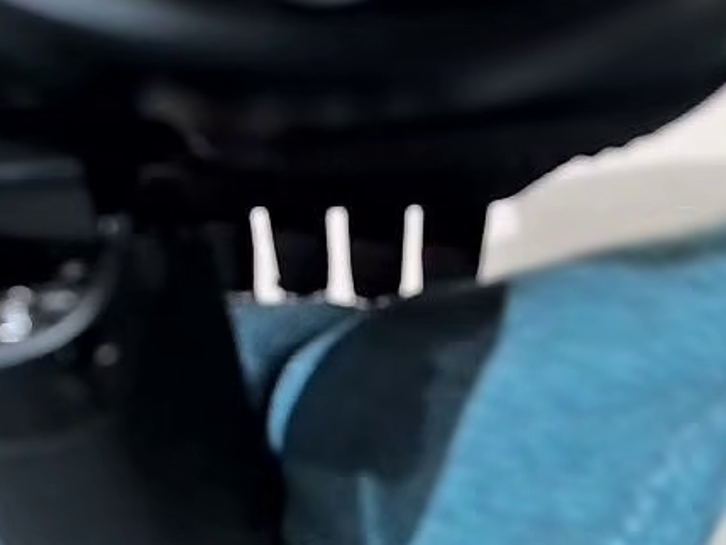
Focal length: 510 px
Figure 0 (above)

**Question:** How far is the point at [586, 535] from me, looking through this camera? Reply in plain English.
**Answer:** Roughly 0.112 m.

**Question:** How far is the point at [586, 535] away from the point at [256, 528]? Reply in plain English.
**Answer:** I'd say 0.075 m.

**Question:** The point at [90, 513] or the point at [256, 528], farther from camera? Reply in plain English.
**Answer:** The point at [256, 528], it's more distant.

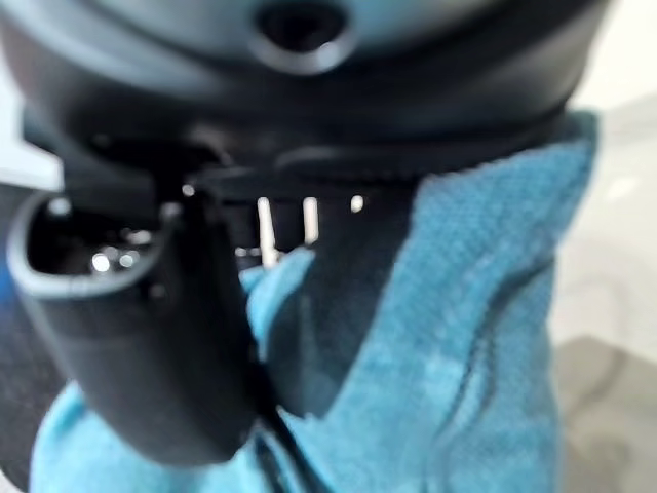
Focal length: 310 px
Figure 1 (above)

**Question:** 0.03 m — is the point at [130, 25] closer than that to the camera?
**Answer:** Nope.

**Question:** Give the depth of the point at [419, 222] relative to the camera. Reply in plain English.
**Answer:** Looks like 0.073 m.

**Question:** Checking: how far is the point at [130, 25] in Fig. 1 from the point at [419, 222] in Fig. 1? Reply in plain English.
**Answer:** ~0.062 m

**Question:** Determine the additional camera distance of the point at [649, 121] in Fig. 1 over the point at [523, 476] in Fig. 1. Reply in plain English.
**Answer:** Close to 0.131 m.

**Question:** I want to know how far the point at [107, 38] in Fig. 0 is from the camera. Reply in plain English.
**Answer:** The point at [107, 38] in Fig. 0 sits about 0.050 m away.

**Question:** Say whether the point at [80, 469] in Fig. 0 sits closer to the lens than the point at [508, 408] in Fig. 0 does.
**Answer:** Yep.

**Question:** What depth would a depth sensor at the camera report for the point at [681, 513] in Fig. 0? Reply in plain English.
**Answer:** It's 0.118 m away.

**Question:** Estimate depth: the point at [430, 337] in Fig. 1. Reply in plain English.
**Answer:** Roughly 0.077 m from the viewpoint.

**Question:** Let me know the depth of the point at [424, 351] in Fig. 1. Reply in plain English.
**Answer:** That's 0.078 m.

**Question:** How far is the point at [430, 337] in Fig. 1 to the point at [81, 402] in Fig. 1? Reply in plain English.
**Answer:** About 0.107 m apart.

